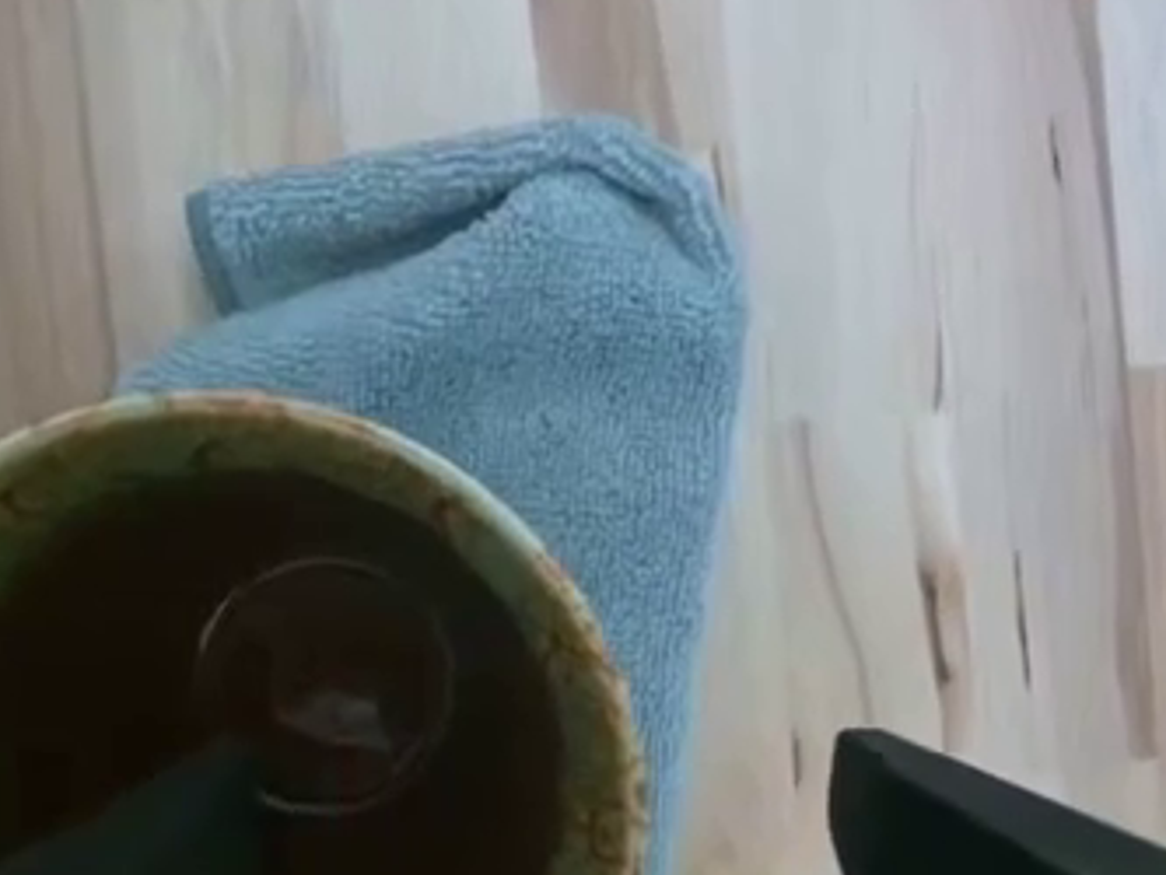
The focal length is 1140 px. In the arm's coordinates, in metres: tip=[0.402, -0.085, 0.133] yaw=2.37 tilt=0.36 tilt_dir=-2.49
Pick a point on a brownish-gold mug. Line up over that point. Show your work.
Brownish-gold mug: at (470, 824)
Going straight down, the gripper lands at: (450, 664)
Error right in the image: about 0.001 m
Error up in the image: about -0.025 m
Image right, in the arm's axes = (cos(yaw), sin(yaw)) = (cos(2.37), sin(2.37)) = (-0.717, 0.697)
Image up, in the arm's axes = (-sin(yaw), cos(yaw)) = (-0.697, -0.717)
Move = error right * image right + error up * image up = 0.001 * (-0.717, 0.697) + (-0.025) * (-0.697, -0.717) = (0.017, 0.019) m
Target = tip + move = (0.402, -0.085) + (0.017, 0.019) = (0.419, -0.066) m
Distance to move = sqrt(0.017^2 + 0.019^2) = 0.025 m
Lined up before the move (within 0.02 m)? 0.025 >= 0.02, so no
